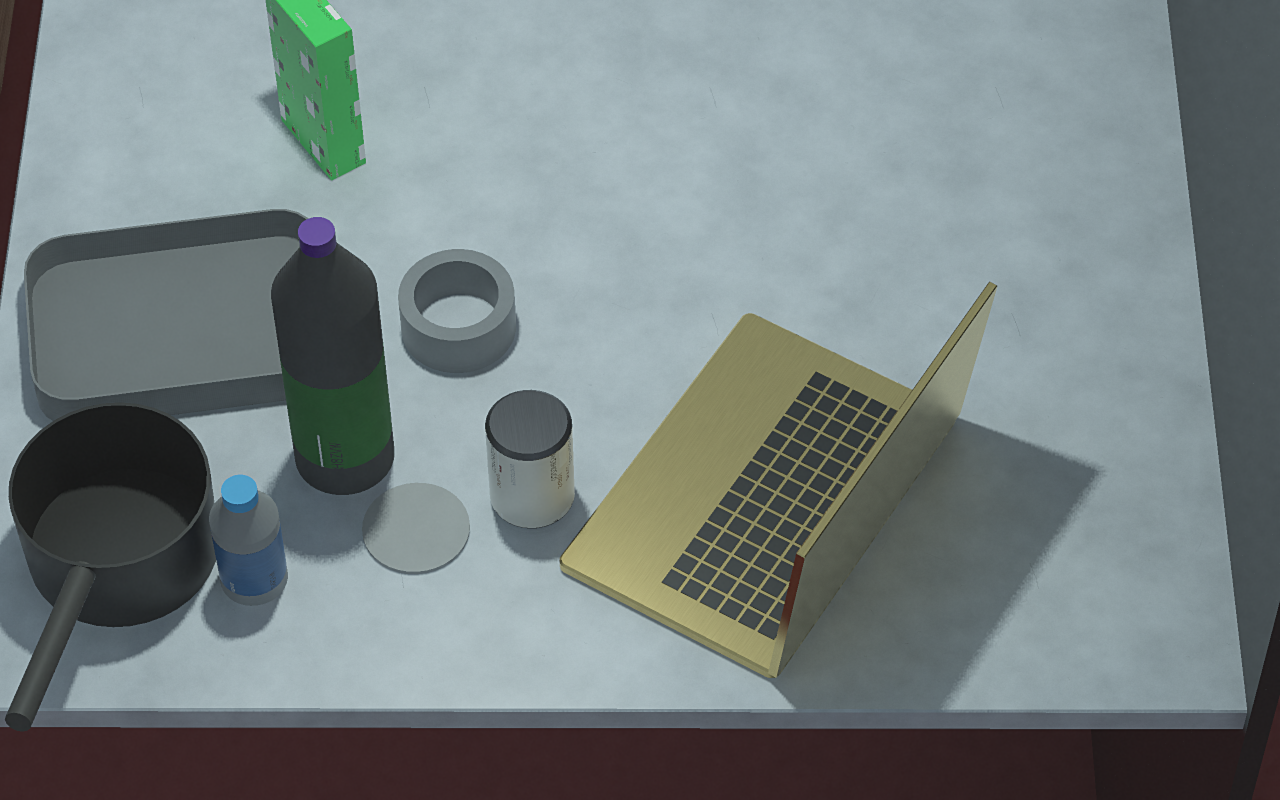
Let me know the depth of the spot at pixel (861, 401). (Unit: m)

Close to 3.10 m.

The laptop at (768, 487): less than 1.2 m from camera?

No

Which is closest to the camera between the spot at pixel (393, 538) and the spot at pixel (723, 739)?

Looks like the spot at pixel (393, 538).

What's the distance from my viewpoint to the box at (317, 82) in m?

3.17 m from the camera.

